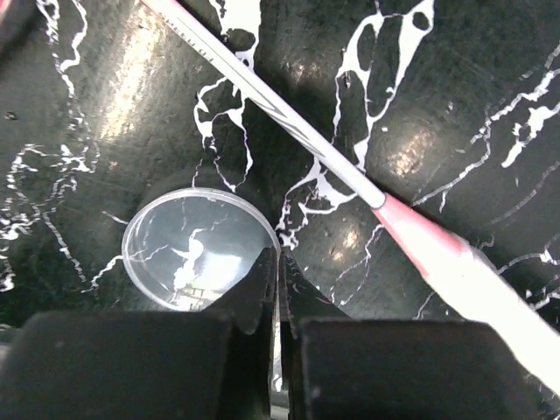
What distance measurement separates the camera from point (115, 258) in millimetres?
150

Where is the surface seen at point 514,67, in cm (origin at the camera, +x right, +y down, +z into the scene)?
(8.8, -5.5, 12.7)

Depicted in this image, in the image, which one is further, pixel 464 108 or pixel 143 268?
pixel 143 268

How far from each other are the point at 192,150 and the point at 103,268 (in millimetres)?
70

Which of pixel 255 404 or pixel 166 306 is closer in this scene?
pixel 255 404

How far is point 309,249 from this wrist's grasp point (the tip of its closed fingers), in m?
0.017

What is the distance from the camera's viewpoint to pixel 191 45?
4.12 inches

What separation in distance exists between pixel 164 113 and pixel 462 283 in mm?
141

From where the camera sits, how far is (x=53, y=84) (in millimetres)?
114

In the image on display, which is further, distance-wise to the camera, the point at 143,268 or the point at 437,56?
the point at 143,268

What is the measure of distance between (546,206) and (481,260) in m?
0.043

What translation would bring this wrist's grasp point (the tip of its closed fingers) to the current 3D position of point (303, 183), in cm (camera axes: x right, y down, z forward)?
(1.1, -3.2, -0.8)

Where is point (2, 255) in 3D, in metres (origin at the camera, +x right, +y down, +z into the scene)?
(-0.119, 0.018, 0.143)

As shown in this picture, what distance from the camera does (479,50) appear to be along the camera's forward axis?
0.402ft

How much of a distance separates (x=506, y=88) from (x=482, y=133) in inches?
0.71

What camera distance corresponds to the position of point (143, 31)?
109mm

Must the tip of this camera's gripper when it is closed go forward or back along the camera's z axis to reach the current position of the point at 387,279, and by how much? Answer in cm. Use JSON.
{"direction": "forward", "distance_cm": 2.3}

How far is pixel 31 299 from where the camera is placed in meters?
0.156

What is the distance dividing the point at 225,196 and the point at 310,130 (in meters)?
0.045

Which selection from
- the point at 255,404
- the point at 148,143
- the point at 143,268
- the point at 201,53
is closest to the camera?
the point at 255,404

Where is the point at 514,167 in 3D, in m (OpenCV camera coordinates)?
(0.102, -0.020, 0.148)

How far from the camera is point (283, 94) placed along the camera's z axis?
0.123 m

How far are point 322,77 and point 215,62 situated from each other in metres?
0.038

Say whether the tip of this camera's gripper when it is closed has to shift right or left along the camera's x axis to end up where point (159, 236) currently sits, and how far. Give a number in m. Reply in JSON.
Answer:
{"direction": "left", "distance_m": 0.050}

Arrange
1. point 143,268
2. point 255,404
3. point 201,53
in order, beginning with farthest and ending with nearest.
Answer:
point 143,268
point 201,53
point 255,404

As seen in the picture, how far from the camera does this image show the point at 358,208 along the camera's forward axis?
0.150 metres

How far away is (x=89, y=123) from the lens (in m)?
0.121
